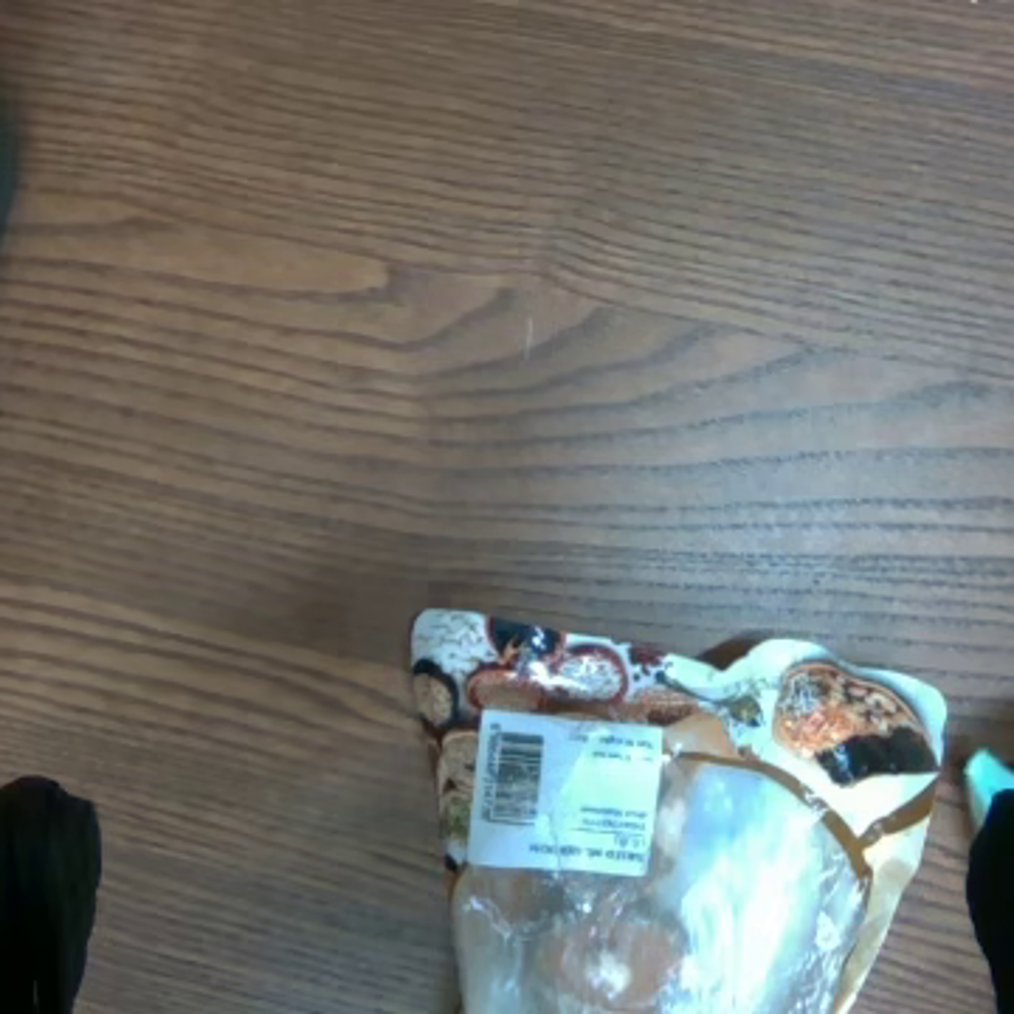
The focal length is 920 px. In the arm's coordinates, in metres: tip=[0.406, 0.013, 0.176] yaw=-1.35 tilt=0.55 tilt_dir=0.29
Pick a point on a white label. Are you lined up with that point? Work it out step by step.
White label: at (564, 773)
Where the gripper would land: (541, 685)
Error right in the image ≈ 0.006 m
Error up in the image ≈ -0.022 m
Image right, in the arm's axes = (cos(yaw), sin(yaw)) = (cos(-1.35), sin(-1.35)) = (0.219, -0.976)
Image up, in the arm's axes = (-sin(yaw), cos(yaw)) = (0.976, 0.219)
Move = error right × image right + error up × image up = 0.006 × (0.219, -0.976) + (-0.022) × (0.976, 0.219) = (-0.020, -0.011) m
New position = tip + move = (0.406, 0.013) + (-0.020, -0.011) = (0.386, 0.002) m
Length of the move = √((-0.020)² + (-0.011)²) = 0.023 m
Lined up (within 0.02 m)? 0.023 ≥ 0.02, so no
